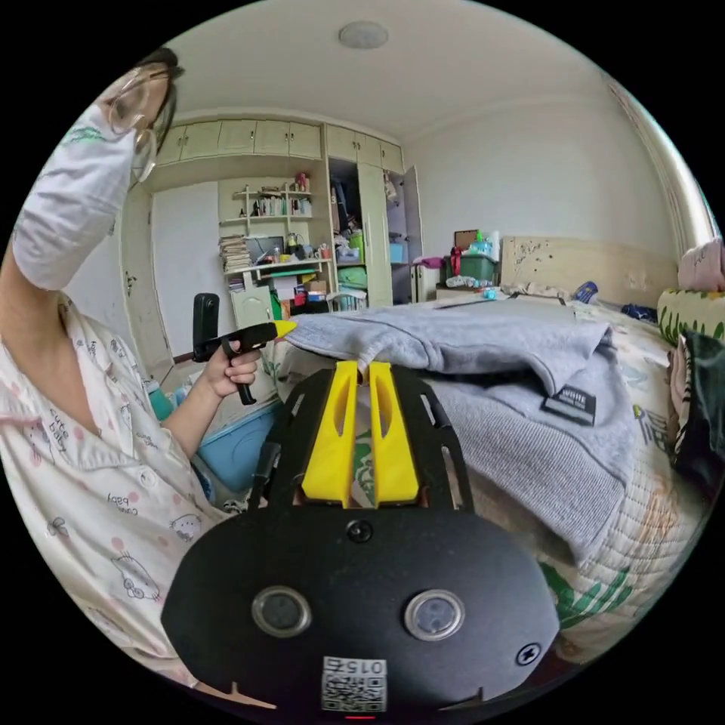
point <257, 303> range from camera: 2.50 m
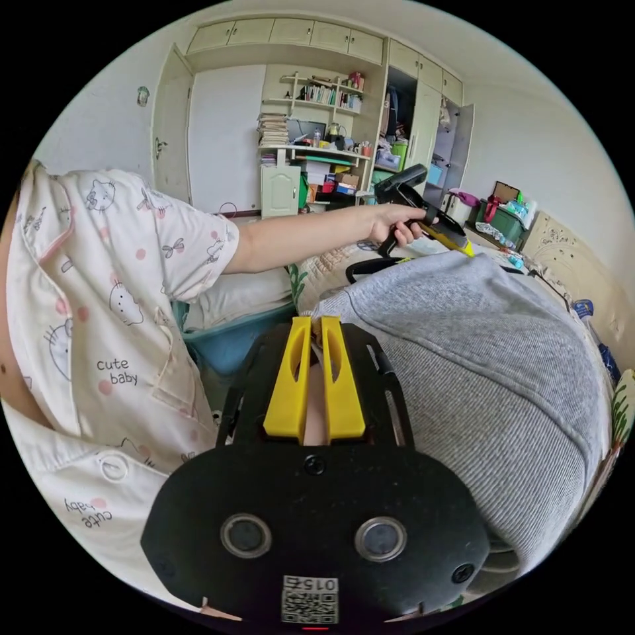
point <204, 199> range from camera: 2.36 m
